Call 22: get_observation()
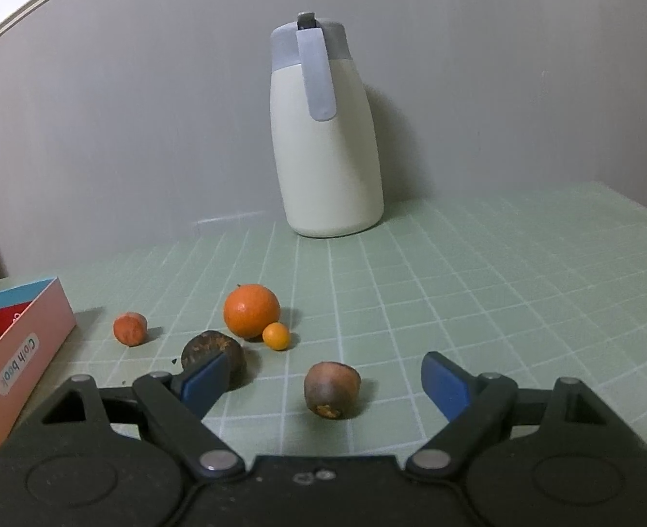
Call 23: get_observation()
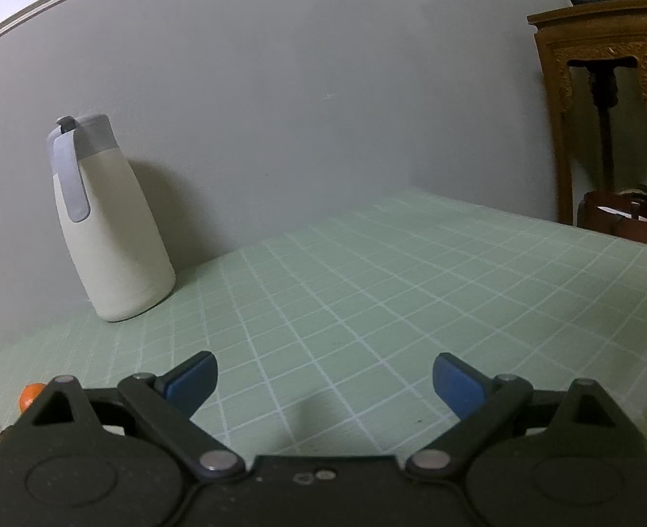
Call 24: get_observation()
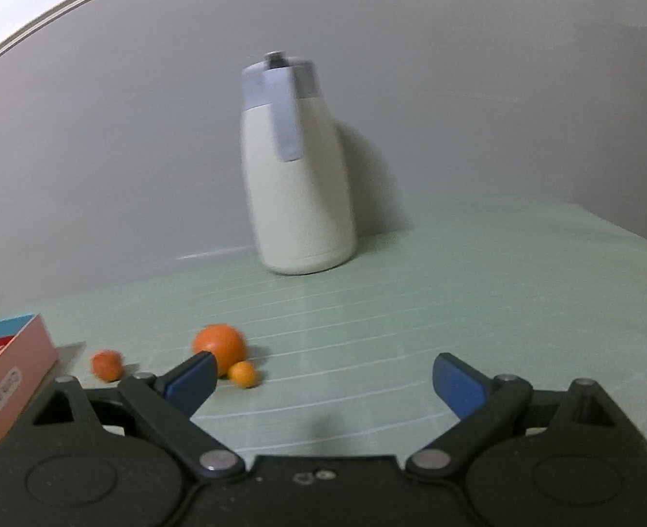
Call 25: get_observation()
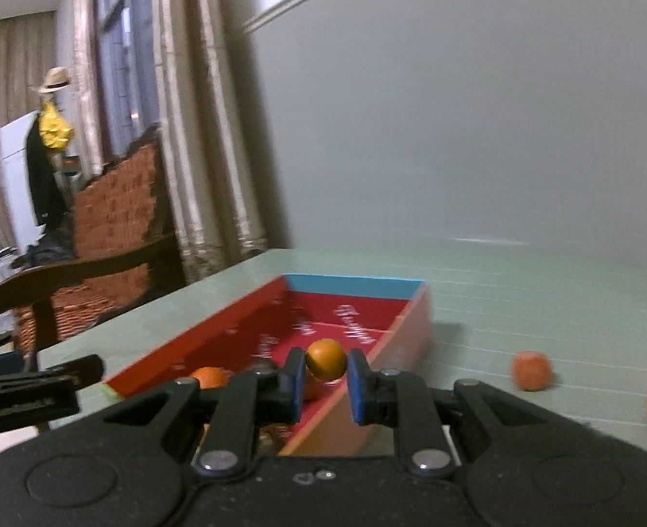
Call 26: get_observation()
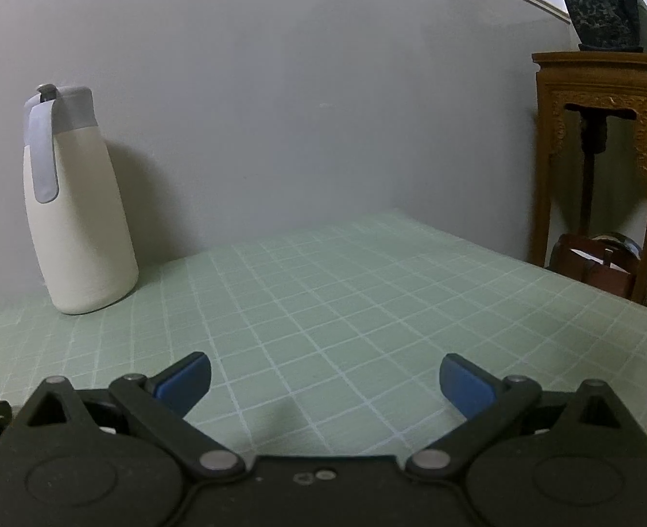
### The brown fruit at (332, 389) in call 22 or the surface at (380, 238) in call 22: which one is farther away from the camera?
The more distant is the surface at (380, 238) in call 22.

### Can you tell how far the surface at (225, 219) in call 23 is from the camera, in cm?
It's 56.0 centimeters away.

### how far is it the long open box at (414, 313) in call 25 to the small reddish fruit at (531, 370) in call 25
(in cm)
That's roughly 10.5 centimeters.

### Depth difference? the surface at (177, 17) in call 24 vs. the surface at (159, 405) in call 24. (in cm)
Something like 37.5 centimeters.

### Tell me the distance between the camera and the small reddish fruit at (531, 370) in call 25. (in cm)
21.7 centimeters or so.

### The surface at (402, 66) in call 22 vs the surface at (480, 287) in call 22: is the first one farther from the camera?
yes

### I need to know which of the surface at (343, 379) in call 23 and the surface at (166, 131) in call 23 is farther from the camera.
My answer is the surface at (166, 131) in call 23.

